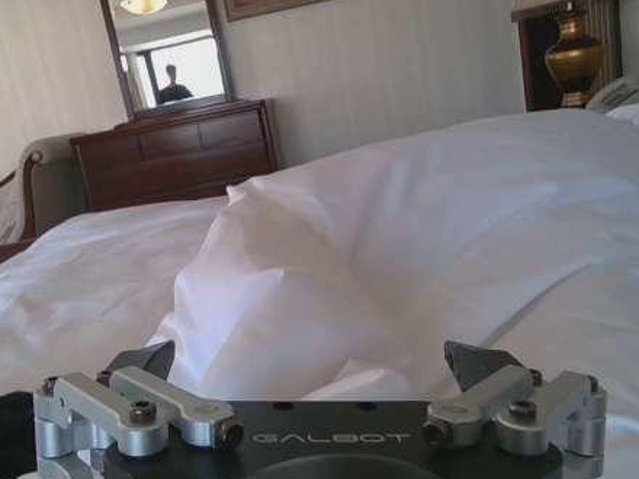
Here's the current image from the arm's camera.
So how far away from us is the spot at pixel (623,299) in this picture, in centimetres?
44.0 cm.

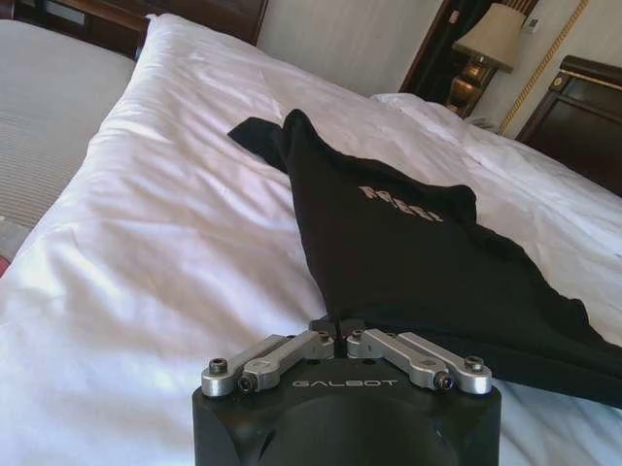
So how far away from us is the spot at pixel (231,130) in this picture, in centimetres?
67.9 cm.

